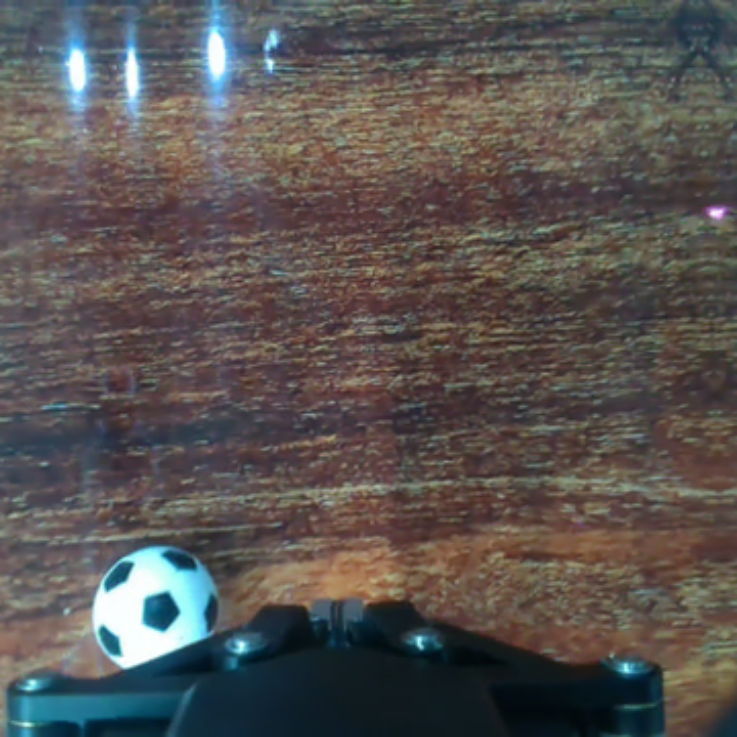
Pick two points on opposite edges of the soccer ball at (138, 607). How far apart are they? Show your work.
Real span ≈ 3.4 cm
Opposite edges: (93, 626), (209, 578)
Apparent span = sqrt((209 - 93)^2 + (626 - 578)^2) = 126 px
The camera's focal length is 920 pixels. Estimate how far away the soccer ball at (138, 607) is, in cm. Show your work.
Distance from the camera = focal length * real span / apparent span = 920 * 3.4 / 126 = 24.8 cm
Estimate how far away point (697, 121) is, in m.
0.32
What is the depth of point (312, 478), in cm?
29.7
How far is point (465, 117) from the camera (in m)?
0.31
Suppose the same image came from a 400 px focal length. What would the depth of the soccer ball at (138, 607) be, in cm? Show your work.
Distance from the camera = focal length * real span / apparent span = 400 * 3.4 / 126 = 10.8 cm
